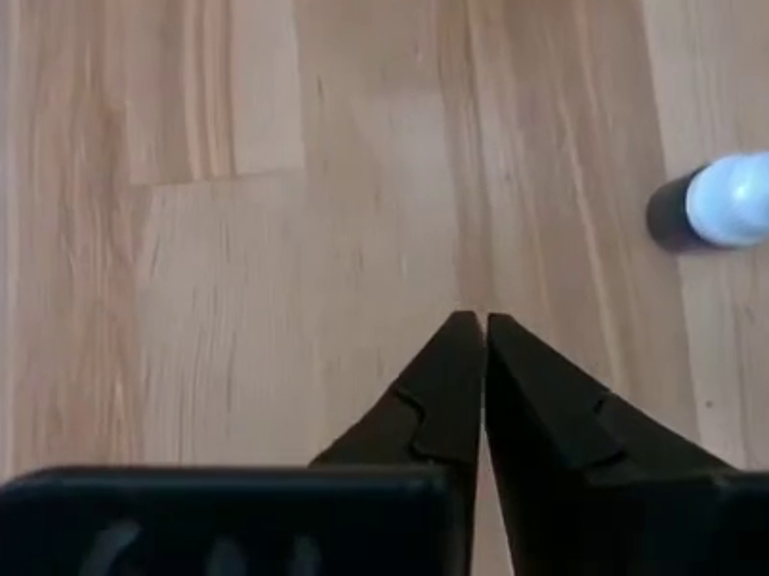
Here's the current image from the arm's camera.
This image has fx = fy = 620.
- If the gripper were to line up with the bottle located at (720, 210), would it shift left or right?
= right
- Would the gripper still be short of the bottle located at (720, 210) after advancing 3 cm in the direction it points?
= no
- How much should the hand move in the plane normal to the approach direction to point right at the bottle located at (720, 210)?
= right 4.4 cm; up 2.1 cm
